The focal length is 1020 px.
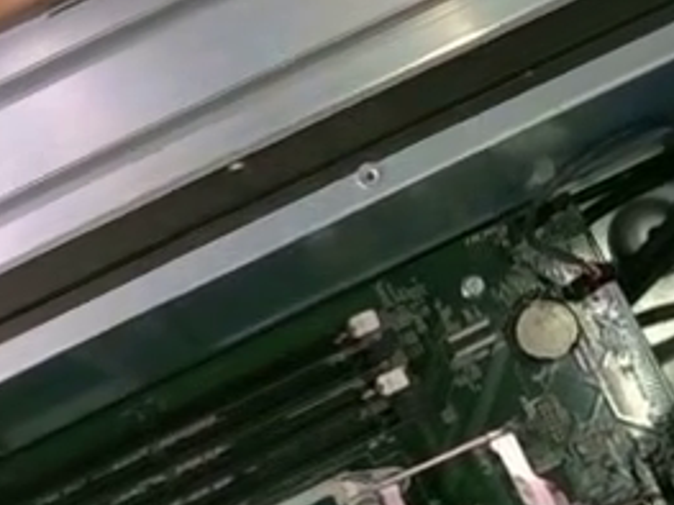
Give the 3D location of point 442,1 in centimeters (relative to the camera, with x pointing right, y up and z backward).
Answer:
(3.8, 9.0, -38.8)

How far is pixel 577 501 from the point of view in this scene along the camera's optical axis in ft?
1.08

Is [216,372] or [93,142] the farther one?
[93,142]

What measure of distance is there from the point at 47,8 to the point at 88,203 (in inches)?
2.88

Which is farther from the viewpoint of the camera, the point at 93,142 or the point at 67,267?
the point at 93,142

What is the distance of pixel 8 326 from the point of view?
0.614 feet

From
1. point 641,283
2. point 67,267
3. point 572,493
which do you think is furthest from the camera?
point 641,283

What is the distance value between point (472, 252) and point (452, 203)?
0.175 feet

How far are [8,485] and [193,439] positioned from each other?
0.06 metres

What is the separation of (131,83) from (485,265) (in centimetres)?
14.4

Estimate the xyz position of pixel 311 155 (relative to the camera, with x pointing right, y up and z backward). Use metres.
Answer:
(-0.005, 0.018, -0.195)

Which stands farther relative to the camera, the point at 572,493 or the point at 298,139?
the point at 572,493

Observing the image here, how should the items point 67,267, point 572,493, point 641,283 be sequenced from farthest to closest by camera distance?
1. point 641,283
2. point 572,493
3. point 67,267

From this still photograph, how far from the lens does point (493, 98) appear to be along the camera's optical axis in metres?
0.20

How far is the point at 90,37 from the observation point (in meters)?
0.38

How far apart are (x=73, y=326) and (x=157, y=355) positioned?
0.11 metres

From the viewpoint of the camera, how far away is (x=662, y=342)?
1.173ft

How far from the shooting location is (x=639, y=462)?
0.33m

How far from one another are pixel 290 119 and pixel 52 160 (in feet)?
0.29

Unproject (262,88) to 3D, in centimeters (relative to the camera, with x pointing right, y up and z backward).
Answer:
(-2.7, 5.8, -38.0)

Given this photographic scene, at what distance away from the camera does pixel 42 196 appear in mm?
370

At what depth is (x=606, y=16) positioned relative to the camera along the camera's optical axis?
20.3cm

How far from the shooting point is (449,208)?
0.30m
